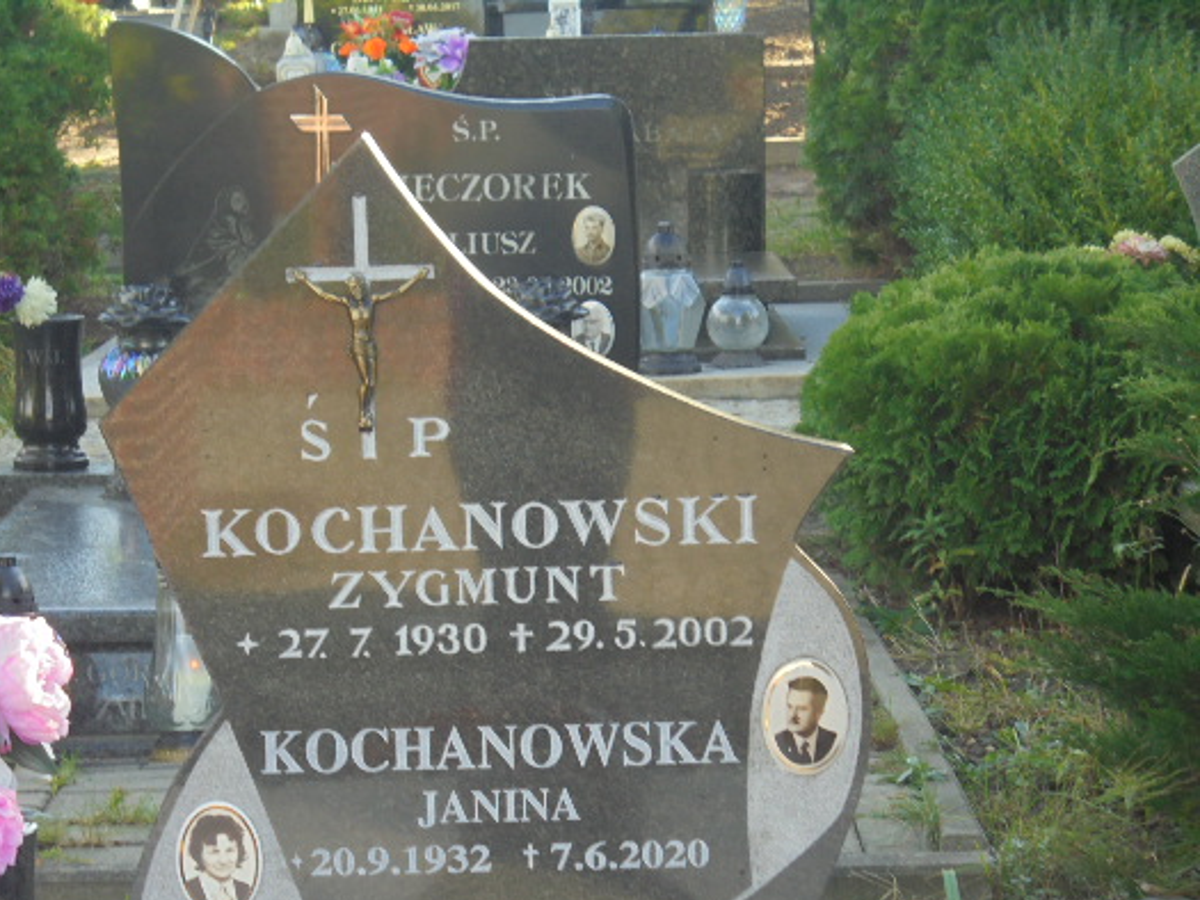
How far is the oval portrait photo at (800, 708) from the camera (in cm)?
412.0
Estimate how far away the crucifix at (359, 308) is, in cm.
407.0
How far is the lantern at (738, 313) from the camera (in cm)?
855.0
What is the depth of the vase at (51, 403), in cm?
780.0
